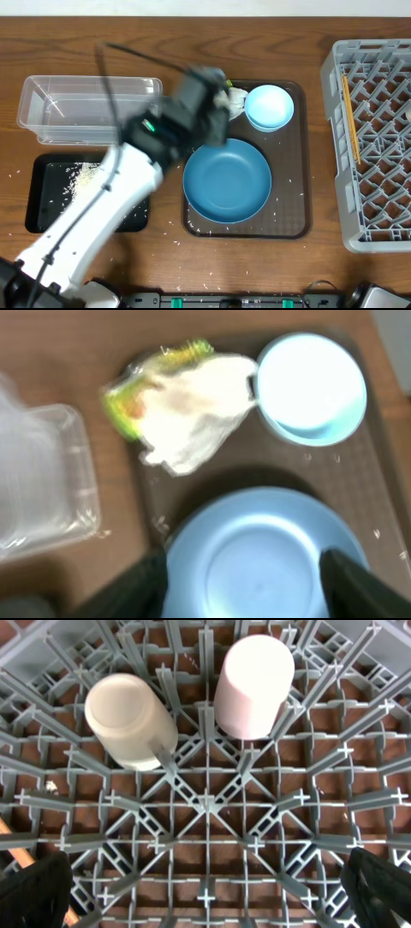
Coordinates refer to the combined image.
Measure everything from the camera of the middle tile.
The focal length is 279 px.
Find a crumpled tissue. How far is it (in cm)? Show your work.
Pixel: (194, 412)
Endpoints: (144, 414), (247, 414)
Size in pixels = 247 - 144 = 103 px
Actual size ≈ 11.3 cm
Distance = focal length * actual size / size in pixels = 279 * 11.3 / 103 = 30.6 cm
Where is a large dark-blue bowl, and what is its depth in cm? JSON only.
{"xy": [257, 527], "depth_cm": 30.2}
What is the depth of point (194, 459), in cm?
30.6
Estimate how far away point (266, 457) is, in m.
0.323
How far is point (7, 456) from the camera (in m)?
0.275
